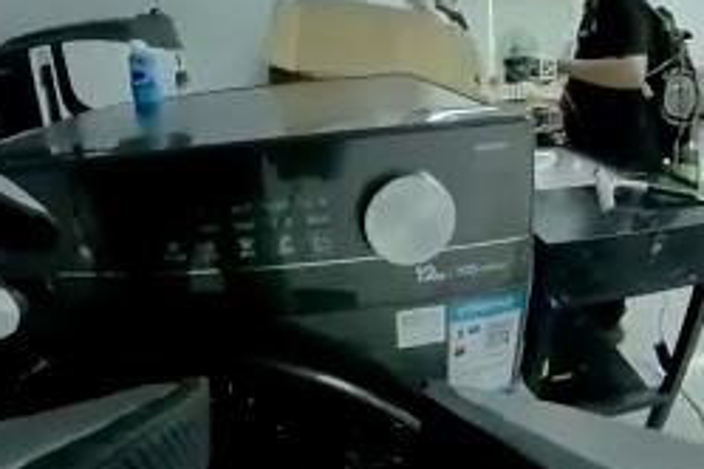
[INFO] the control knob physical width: 6.4 centimeters
